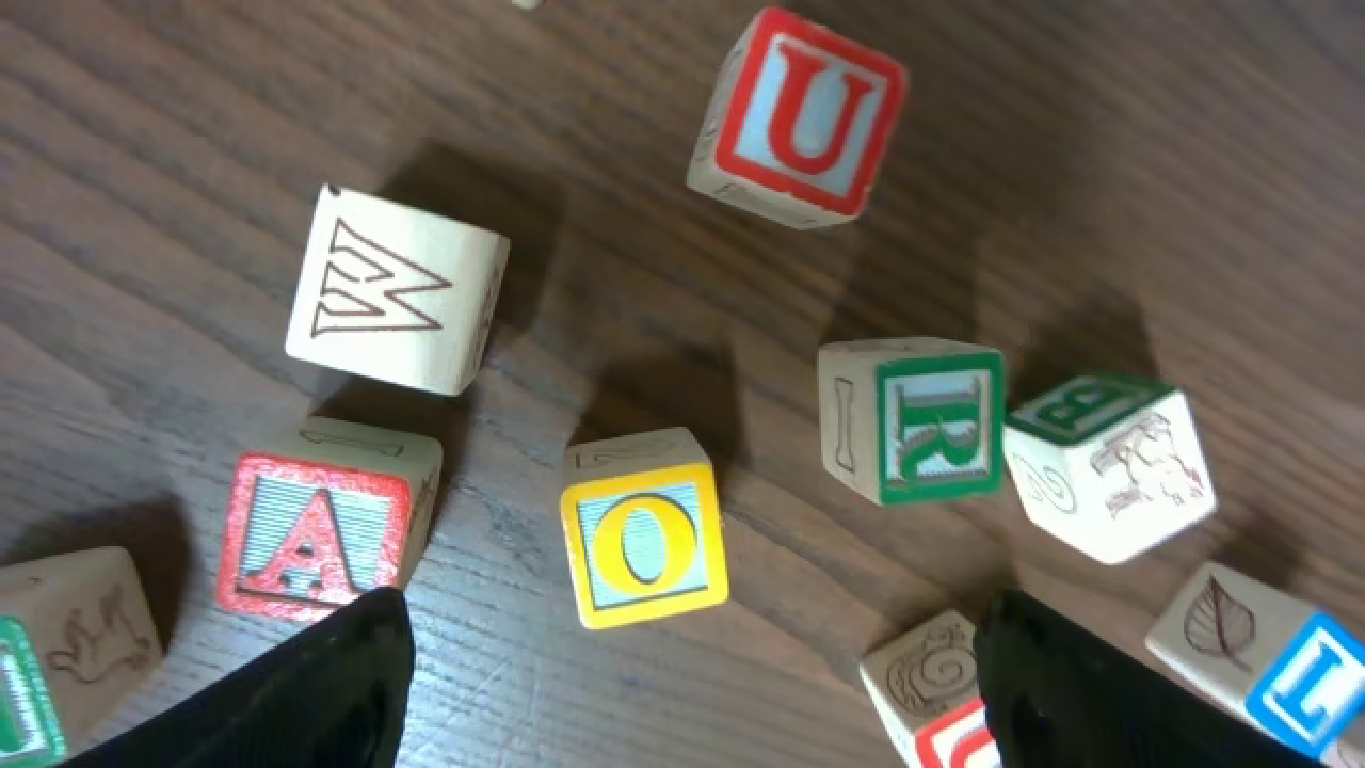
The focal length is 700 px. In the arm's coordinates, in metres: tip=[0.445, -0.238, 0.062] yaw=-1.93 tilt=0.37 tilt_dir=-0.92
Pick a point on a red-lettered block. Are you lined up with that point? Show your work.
Red-lettered block: at (333, 491)
Spot straight below the gripper: (644, 535)
Error right in the picture ~ -0.055 m
Error up in the picture ~ 0.010 m
Picture right, in the arm's axes = (cos(yaw), sin(yaw)) = (cos(-1.93), sin(-1.93)) = (-0.352, -0.936)
Picture up, in the arm's axes = (-sin(yaw), cos(yaw)) = (0.936, -0.352)
Move = error right * picture right + error up * picture up = -0.055 * (-0.352, -0.936) + 0.010 * (0.936, -0.352) = (0.029, 0.048) m
New position = tip + move = (0.445, -0.238) + (0.029, 0.048) = (0.474, -0.190) m
Length of the move = sqrt(0.029**2 + 0.048**2) = 0.056 m
Lined up (within 0.02 m)? 0.056 >= 0.02, so no
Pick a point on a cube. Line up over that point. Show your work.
Cube: at (399, 278)
Spot straight below the gripper: (644, 535)
Error right in the picture ~ -0.041 m
Error up in the picture ~ 0.048 m
Picture right, in the arm's axes = (cos(yaw), sin(yaw)) = (cos(-1.93), sin(-1.93)) = (-0.352, -0.936)
Picture up, in the arm's axes = (-sin(yaw), cos(yaw)) = (0.936, -0.352)
Move = error right * picture right + error up * picture up = -0.041 * (-0.352, -0.936) + 0.048 * (0.936, -0.352) = (0.059, 0.021) m
New position = tip + move = (0.445, -0.238) + (0.059, 0.021) = (0.504, -0.217) m
Length of the move = sqrt(0.059**2 + 0.021**2) = 0.063 m
Lined up to begin with (within 0.02 m)? 0.063 >= 0.02, so no
